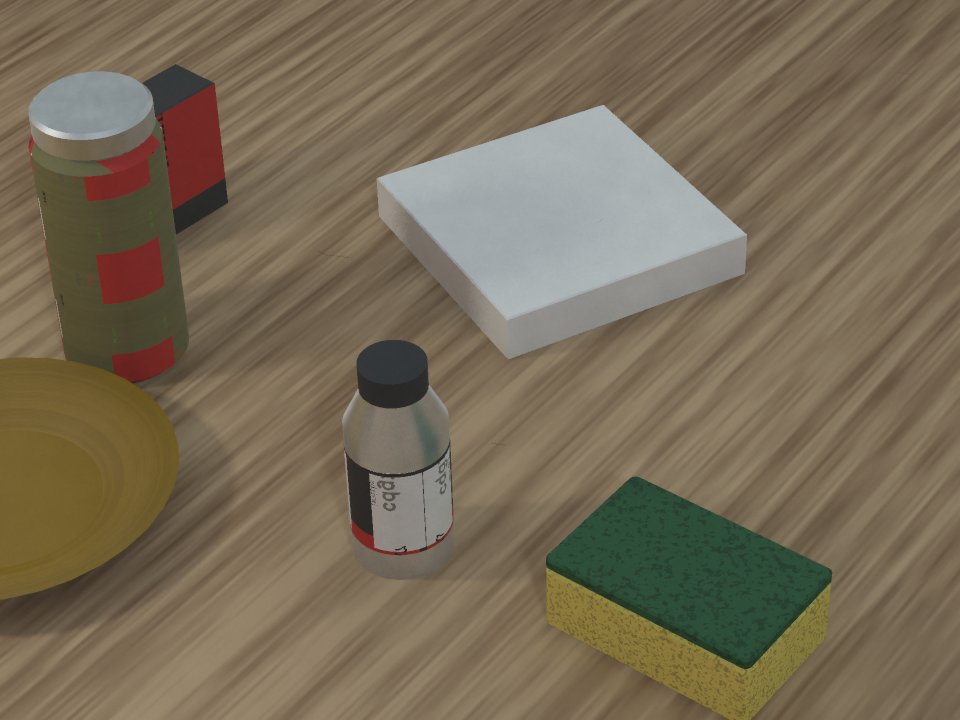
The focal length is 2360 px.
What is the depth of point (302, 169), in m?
1.293
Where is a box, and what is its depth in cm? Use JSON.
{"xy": [559, 229], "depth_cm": 119.8}
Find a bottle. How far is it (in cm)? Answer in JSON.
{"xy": [398, 465], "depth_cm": 99.8}
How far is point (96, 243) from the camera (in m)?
1.091
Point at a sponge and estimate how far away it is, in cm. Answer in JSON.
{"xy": [688, 598], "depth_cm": 97.0}
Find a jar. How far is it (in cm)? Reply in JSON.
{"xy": [108, 224], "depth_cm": 108.5}
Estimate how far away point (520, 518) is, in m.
1.069
